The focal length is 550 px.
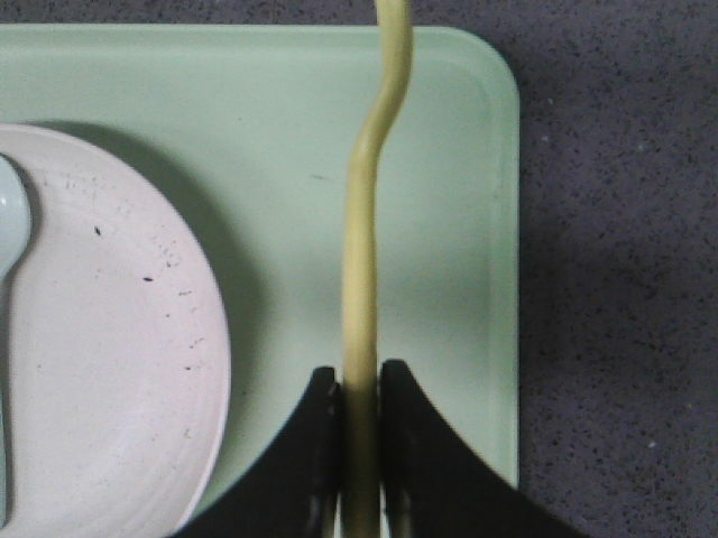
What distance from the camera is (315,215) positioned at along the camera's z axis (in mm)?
235

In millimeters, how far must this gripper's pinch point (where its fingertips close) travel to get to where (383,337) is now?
112

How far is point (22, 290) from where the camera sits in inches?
9.31

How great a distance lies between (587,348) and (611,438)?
0.120 ft

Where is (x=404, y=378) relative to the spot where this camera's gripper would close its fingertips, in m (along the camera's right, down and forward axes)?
(0.006, -0.009, -0.011)

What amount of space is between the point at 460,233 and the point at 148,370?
14.2 centimetres

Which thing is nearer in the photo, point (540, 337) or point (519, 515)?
point (519, 515)

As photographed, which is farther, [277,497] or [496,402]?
[496,402]

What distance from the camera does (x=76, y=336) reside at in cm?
23.3

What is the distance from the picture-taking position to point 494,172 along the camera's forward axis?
0.23 m

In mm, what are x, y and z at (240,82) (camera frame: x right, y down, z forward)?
(-50, -76, 242)

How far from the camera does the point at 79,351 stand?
23.2 centimetres

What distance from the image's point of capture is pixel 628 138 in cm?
23.3

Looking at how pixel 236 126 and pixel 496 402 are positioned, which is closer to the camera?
pixel 496 402

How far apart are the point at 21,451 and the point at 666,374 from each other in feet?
0.86

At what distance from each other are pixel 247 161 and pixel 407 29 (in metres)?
0.13

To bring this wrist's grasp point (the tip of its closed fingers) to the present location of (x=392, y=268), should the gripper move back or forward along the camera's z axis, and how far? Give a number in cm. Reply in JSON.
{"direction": "forward", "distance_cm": 11.5}

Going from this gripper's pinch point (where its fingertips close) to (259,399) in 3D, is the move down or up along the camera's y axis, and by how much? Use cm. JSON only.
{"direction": "down", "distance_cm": 2.8}

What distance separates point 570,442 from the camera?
222 millimetres

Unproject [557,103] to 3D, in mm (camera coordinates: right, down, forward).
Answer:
(86, -65, 236)

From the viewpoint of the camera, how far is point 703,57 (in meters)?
0.23

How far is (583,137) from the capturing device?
0.769ft

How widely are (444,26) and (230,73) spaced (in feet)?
0.31

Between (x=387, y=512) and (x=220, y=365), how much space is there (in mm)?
151

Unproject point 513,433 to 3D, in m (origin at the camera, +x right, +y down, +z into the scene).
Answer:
(0.061, 0.068, 0.214)
